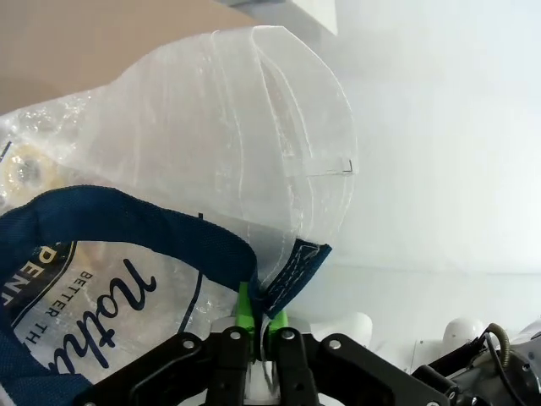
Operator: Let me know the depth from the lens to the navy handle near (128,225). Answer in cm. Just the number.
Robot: 19.2
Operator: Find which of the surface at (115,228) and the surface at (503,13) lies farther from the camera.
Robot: surface at (503,13)
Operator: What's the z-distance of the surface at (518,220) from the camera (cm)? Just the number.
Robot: 74.1
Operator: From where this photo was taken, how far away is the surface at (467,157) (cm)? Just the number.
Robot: 79.2
